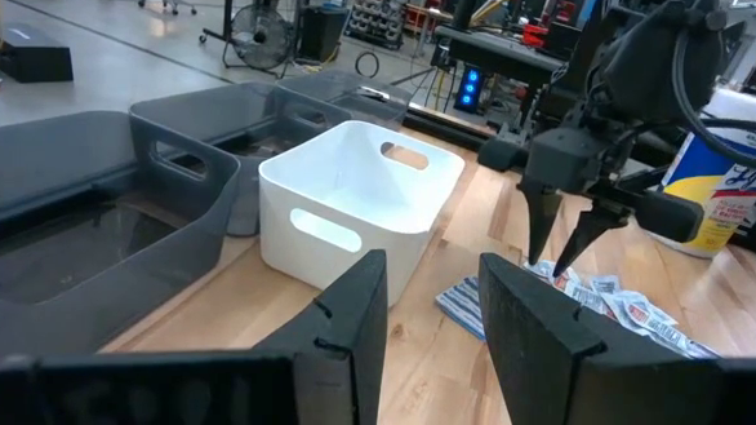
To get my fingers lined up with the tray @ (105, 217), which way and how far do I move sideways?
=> 27.5 cm left
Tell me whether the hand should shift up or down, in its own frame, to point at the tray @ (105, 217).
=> down
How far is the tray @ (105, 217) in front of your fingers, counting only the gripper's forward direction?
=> 24.4 cm
